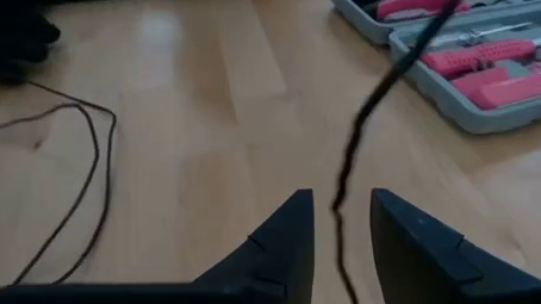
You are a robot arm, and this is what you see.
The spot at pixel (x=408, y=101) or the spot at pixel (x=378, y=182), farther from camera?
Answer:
the spot at pixel (x=408, y=101)
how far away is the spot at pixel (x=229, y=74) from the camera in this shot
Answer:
approx. 32.7 cm
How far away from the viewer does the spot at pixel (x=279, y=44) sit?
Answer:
approx. 35.9 cm
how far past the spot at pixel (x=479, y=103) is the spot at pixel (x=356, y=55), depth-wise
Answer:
approx. 9.5 cm
